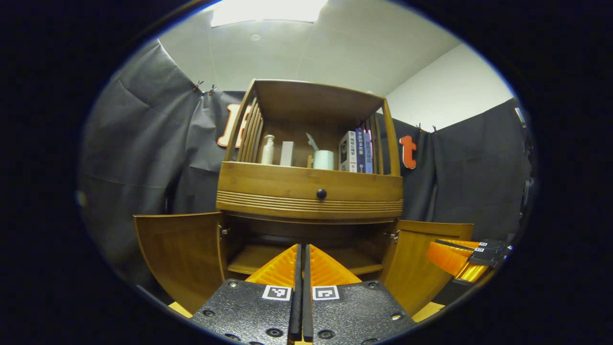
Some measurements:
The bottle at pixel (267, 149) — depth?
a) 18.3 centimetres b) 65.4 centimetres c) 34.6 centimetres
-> b
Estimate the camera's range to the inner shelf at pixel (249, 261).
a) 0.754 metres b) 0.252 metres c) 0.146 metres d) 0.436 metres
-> d
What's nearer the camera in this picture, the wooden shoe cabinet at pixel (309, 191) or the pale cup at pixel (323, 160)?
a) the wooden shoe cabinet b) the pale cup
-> a
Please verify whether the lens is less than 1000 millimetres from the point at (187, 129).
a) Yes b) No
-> a
